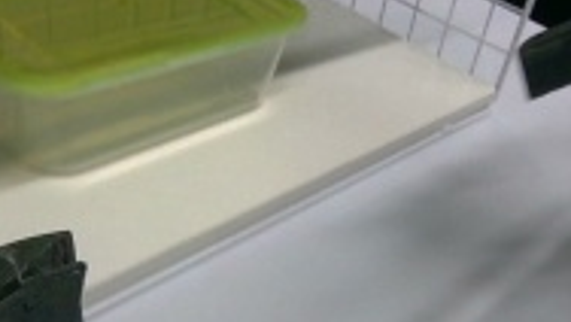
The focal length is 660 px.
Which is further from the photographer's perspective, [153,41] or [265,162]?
[265,162]

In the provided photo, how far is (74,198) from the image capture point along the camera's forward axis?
0.263 metres

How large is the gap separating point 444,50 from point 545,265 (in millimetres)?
215

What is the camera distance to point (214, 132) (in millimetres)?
317

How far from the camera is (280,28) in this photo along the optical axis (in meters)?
0.307

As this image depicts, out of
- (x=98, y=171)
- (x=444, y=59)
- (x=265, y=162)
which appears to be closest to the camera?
(x=98, y=171)

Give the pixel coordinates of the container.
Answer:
(89, 41)

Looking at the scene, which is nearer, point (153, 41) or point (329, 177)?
point (153, 41)

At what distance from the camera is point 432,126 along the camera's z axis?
36.6 cm

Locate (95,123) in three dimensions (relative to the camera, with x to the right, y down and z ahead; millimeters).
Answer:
(-74, -14, 270)

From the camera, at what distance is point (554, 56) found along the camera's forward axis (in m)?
0.258

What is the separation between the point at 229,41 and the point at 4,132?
97 millimetres

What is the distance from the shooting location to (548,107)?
436 mm

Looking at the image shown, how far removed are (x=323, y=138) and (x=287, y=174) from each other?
3.9 centimetres

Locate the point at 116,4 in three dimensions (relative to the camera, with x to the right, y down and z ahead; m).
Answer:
(-0.081, -0.075, 0.340)

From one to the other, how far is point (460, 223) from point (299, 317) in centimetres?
10.8

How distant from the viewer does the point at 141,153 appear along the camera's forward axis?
0.966 ft

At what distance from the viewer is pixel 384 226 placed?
0.303m
